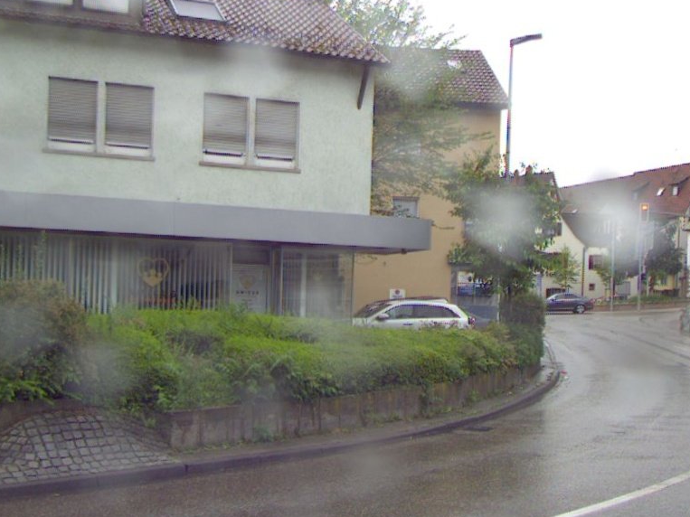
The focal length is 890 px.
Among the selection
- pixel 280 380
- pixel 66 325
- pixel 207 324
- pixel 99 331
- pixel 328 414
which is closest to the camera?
pixel 66 325

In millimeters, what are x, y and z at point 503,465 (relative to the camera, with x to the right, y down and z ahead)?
(2959, 3739, 16797)

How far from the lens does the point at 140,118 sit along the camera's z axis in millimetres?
18845

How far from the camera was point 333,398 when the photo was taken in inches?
459

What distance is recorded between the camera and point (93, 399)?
9.25 m

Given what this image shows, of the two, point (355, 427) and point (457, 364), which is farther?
point (457, 364)

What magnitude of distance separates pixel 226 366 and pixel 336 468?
7.62 ft

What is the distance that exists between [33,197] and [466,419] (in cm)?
921

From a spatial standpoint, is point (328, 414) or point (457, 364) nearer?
point (328, 414)

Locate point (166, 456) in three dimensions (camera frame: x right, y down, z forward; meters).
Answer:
(-1.88, 1.99, 9.13)

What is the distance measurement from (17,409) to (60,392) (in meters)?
0.47

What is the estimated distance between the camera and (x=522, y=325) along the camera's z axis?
2003cm

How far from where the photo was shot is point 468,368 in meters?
15.1

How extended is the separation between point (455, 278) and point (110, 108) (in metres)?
18.0

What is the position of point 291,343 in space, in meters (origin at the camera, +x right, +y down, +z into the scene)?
(-0.74, 1.09, 11.88)

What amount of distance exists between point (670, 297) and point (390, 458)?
62.2m

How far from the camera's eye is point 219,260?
19.9 metres

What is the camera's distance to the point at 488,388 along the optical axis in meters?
15.9

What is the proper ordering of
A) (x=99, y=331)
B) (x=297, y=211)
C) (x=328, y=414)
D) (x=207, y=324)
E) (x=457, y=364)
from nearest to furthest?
(x=99, y=331)
(x=328, y=414)
(x=207, y=324)
(x=457, y=364)
(x=297, y=211)

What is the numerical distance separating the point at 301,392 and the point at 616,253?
65.9 m

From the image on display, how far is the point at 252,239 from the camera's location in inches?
805

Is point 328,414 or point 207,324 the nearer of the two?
point 328,414

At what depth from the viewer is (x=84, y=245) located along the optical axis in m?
18.4
